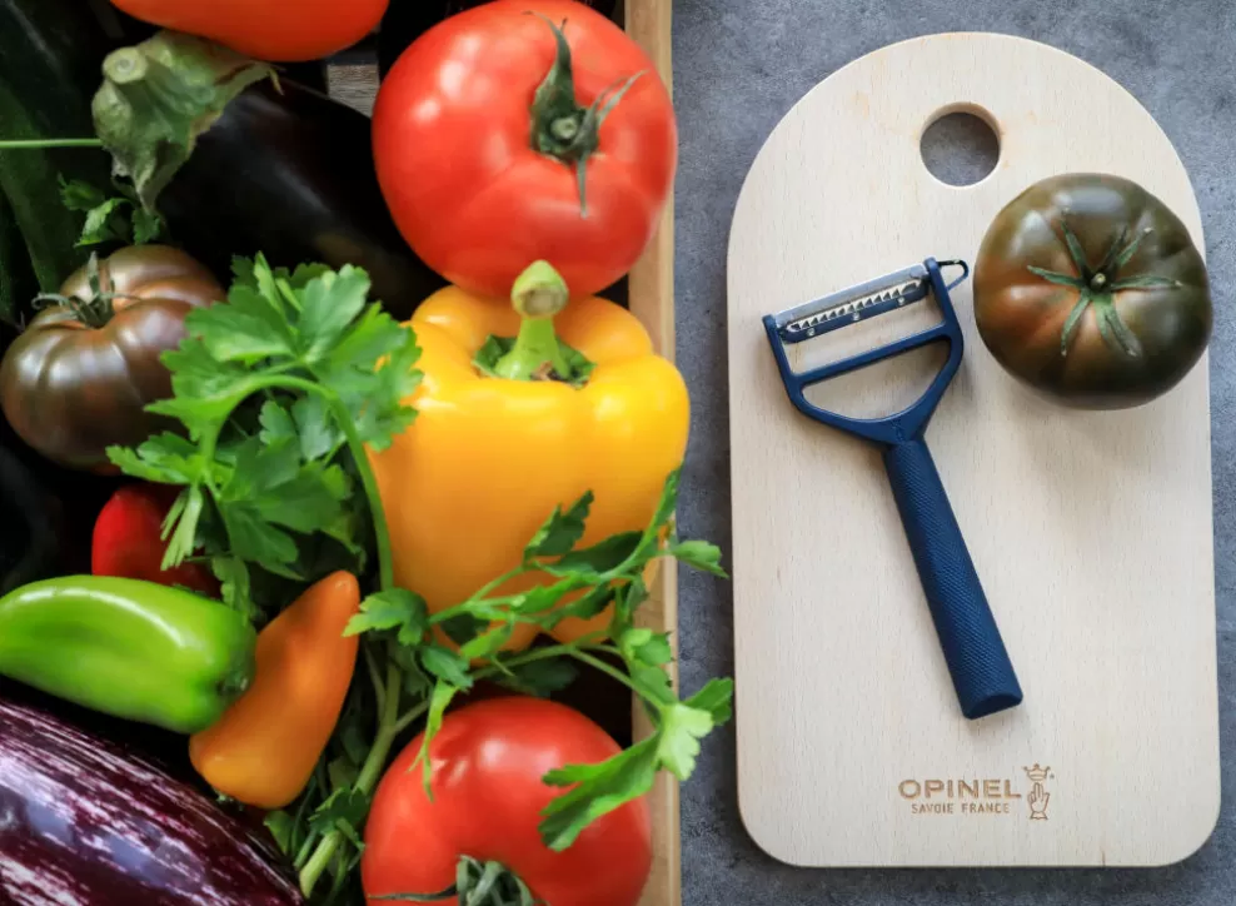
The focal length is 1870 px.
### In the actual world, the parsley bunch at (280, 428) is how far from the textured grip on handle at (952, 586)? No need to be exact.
30cm.

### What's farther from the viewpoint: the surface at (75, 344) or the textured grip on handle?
The textured grip on handle.

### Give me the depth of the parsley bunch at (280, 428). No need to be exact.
50cm.

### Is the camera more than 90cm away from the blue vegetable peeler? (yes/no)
No.

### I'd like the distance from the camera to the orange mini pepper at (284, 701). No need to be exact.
53cm.

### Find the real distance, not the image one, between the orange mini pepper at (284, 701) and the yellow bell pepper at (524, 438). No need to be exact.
10cm.

